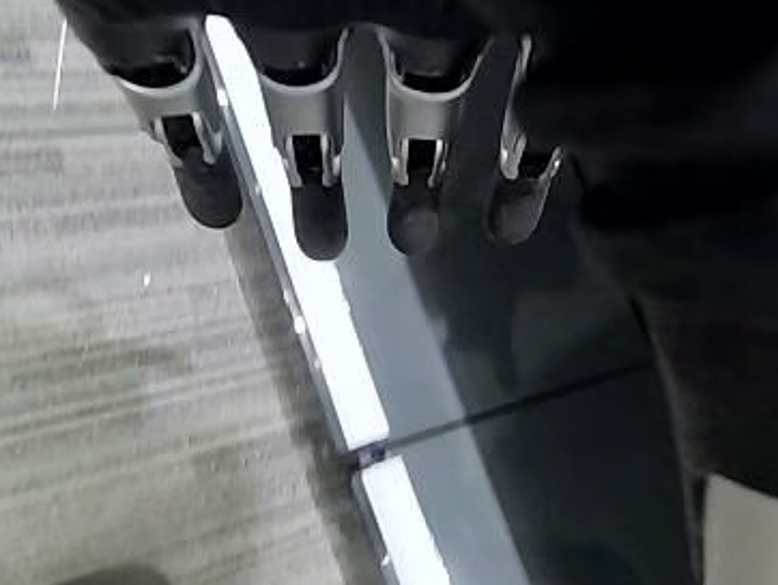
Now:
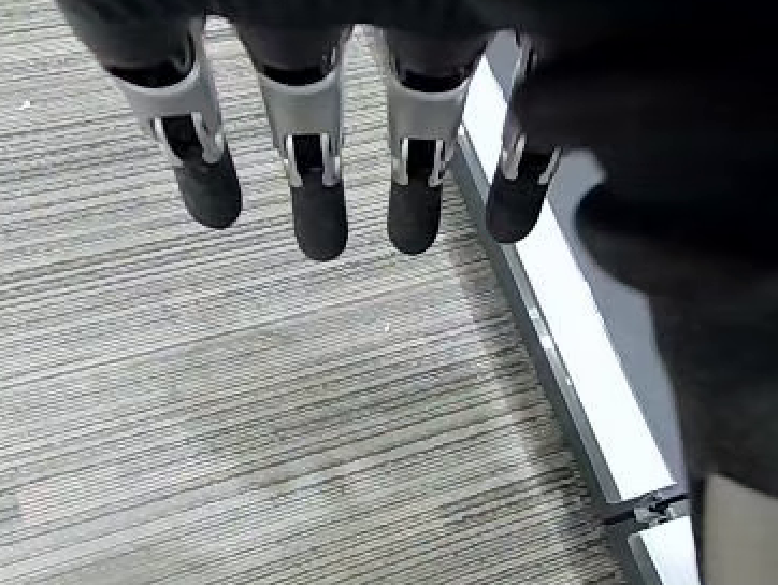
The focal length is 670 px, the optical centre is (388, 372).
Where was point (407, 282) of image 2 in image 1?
[171, 236]
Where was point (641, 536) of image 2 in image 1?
[361, 477]
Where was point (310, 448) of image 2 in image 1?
[55, 396]
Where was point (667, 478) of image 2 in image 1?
[386, 429]
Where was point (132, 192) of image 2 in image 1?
out of view
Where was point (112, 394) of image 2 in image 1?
out of view
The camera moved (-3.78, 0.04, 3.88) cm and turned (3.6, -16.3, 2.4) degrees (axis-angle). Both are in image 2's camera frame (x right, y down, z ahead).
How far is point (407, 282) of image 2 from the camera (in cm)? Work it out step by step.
In image 1: (171, 236)
Lens distortion: small
Without the rotation = (171, 236) rotated by (-3.6, 16.3, -2.4) degrees = (366, 290)
Disparity in x = 366 - 407 = -41 px
Pixels from centre = 366 - 388 = -22 px
Depth = (focal length * move right - pixels from centre * move ahead) / disparity = (670 * (-3.78) - (-22) * 3.88) / (-41) = (-2532.6 - (-85.36)) / (-41) = -2447.24 / (-41) = 59.7 cm
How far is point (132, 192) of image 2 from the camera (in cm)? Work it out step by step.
In image 1: out of view, so can't triangulate
Depth by eye: about 58.7 cm
